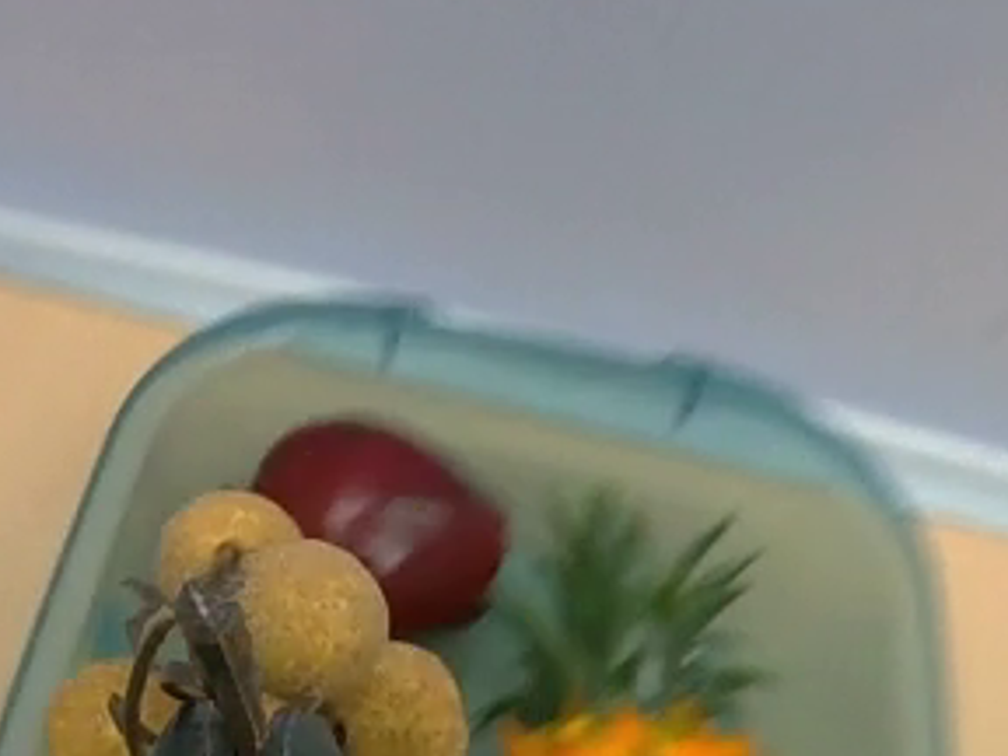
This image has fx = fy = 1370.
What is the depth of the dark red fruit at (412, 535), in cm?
42.9
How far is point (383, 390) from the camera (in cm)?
45.2
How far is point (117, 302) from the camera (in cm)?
56.0
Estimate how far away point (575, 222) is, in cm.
50.5
